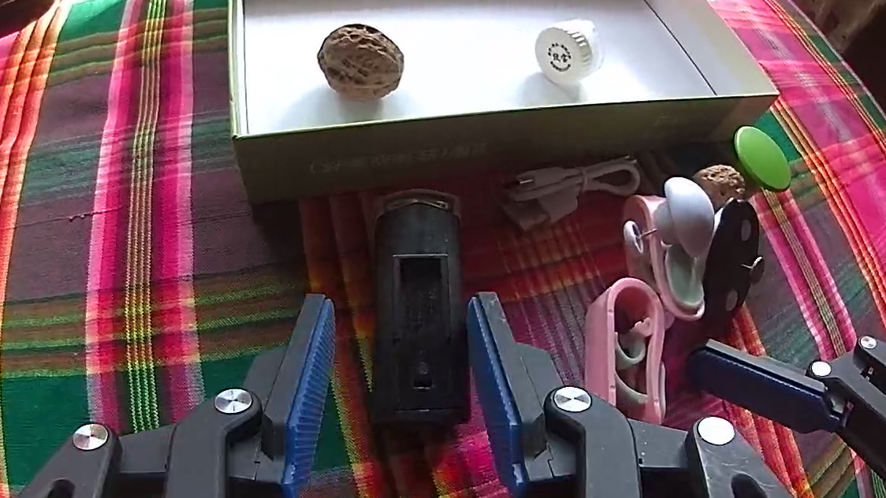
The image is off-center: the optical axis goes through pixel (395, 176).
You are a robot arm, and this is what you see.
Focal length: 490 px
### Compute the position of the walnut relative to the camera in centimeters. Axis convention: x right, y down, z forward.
(-1.3, -4.3, 16.6)

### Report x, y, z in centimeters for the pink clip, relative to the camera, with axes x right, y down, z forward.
(6.9, 5.2, 13.2)

